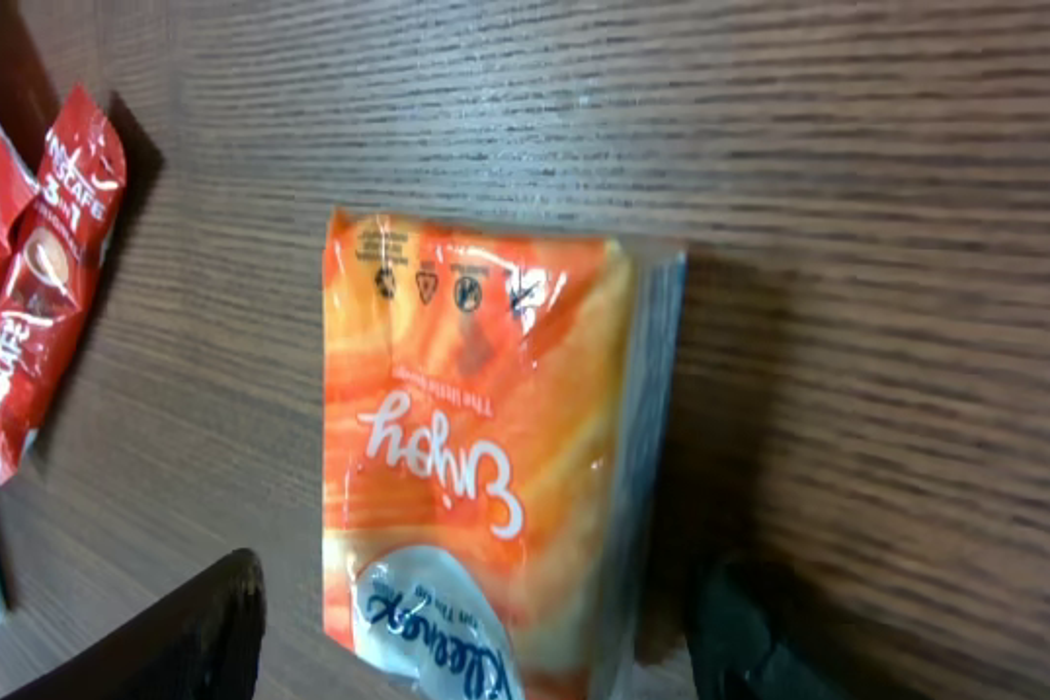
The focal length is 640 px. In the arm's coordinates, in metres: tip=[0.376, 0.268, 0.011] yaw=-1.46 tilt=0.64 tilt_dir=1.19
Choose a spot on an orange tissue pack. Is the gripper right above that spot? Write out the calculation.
Orange tissue pack: at (473, 459)
Spot straight below the gripper: (474, 581)
Error right in the image ≈ 0.009 m
Error up in the image ≈ 0.025 m
Image right, in the arm's axes = (cos(yaw), sin(yaw)) = (cos(-1.46), sin(-1.46)) = (0.111, -0.994)
Image up, in the arm's axes = (-sin(yaw), cos(yaw)) = (0.994, 0.111)
Move = error right * image right + error up * image up = 0.009 * (0.111, -0.994) + 0.025 * (0.994, 0.111) = (0.026, -0.006) m
New position = tip + move = (0.376, 0.268) + (0.026, -0.006) = (0.402, 0.262) m
Length of the move = sqrt(0.026^2 + (-0.006)^2) = 0.027 m
Lined up (within 0.02 m)? 0.027 >= 0.02, so no
